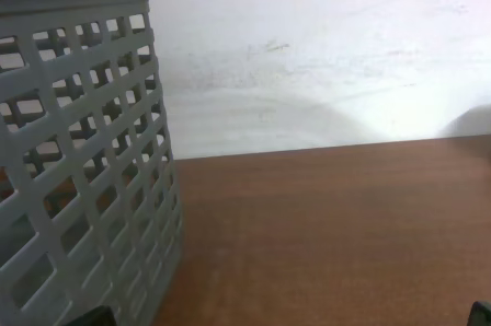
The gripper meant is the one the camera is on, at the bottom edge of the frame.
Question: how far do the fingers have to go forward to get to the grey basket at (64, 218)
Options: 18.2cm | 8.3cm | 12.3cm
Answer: 8.3cm

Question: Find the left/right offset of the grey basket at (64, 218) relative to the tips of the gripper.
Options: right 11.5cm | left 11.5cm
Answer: left 11.5cm

